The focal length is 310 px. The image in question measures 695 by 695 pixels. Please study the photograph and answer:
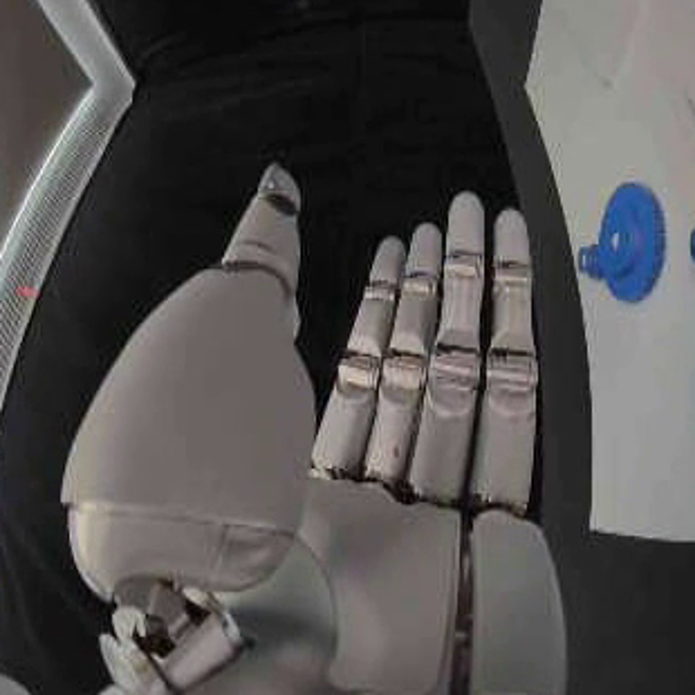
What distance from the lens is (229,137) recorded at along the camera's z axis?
3.024 ft

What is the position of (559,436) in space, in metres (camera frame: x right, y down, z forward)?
(0.217, 0.077, 0.271)

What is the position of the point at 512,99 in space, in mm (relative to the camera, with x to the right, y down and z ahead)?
(249, -270, 344)

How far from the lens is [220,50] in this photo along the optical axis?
1107 millimetres

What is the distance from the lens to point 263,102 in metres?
0.94

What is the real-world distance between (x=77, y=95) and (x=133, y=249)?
914mm

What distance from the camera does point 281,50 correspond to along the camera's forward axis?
1027mm

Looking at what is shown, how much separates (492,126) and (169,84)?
59.45 inches

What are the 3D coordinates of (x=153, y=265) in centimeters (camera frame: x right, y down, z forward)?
(-61.7, -20.0, 81.9)

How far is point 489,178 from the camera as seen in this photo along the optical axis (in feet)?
2.44

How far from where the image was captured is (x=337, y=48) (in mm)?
974

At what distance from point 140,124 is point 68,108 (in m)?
0.40

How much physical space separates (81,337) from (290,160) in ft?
2.89

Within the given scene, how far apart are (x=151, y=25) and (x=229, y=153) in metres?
0.95

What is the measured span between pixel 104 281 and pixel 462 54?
4.904 ft

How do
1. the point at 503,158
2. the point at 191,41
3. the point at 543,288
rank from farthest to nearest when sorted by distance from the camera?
1. the point at 191,41
2. the point at 503,158
3. the point at 543,288

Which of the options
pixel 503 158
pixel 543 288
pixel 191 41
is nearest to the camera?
pixel 543 288

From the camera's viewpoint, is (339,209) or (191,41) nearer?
(339,209)

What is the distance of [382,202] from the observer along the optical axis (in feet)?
2.53

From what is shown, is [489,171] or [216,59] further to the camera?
[216,59]

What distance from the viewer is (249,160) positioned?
875 millimetres

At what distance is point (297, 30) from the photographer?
1.05 metres
